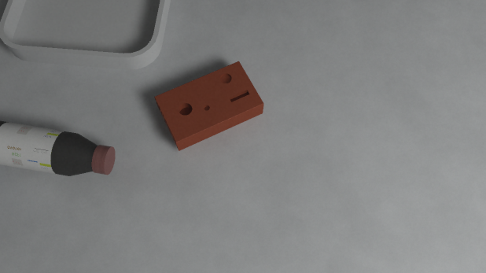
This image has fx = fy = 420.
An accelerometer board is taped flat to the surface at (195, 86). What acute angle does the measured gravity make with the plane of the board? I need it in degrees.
~90°

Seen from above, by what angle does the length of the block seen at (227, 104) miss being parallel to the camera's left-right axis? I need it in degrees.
~27°

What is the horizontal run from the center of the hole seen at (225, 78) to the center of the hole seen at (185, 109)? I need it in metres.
~0.06 metres

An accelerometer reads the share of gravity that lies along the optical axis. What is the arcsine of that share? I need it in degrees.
~67°

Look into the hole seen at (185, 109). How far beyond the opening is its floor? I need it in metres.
~0.01 metres

